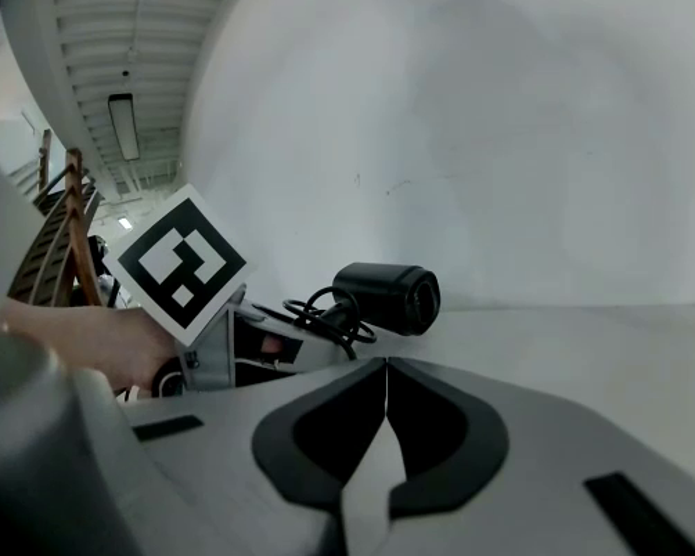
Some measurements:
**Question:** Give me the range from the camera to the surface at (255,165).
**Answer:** The camera sees the surface at (255,165) at a depth of 56.0 cm.

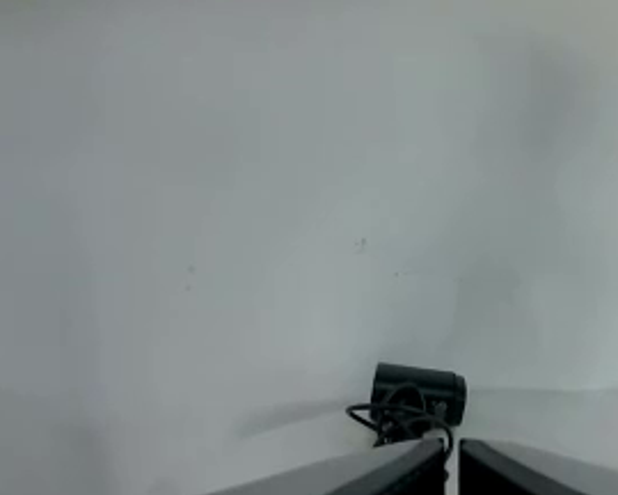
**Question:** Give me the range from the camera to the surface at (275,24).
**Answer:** The camera sees the surface at (275,24) at a depth of 46.9 cm.

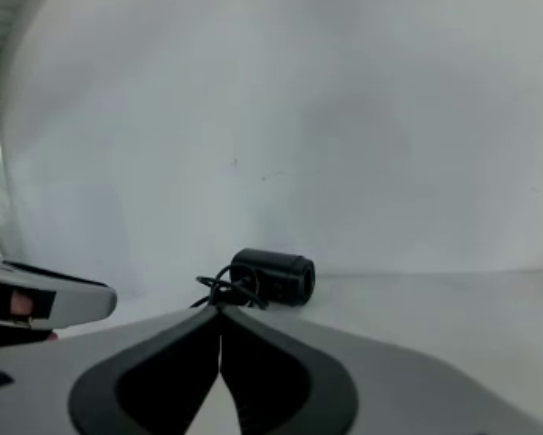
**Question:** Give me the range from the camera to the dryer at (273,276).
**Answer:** The camera sees the dryer at (273,276) at a depth of 32.2 cm.

